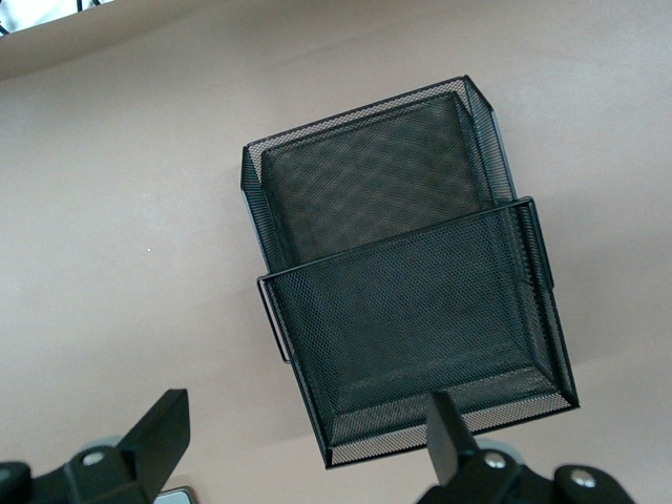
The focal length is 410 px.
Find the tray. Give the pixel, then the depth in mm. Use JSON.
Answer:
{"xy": [419, 305], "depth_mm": 518}

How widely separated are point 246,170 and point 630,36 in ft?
1.520

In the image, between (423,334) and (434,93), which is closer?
(434,93)

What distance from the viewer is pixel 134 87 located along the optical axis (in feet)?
1.662

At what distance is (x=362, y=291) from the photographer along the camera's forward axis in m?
0.521

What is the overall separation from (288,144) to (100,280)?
313 millimetres

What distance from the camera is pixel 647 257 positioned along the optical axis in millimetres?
493

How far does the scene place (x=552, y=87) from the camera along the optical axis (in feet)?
1.559

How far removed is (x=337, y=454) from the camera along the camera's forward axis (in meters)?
0.400

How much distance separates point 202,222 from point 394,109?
0.911ft

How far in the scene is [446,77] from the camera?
0.482 m

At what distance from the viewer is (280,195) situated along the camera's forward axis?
0.510 m

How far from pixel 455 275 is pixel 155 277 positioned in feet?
1.279

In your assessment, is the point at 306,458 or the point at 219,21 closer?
the point at 219,21

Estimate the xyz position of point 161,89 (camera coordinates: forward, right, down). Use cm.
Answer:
(50.5, -22.2, -20.5)

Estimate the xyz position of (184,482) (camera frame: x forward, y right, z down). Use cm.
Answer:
(57.4, -22.0, 32.6)

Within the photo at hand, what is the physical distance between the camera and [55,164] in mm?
526
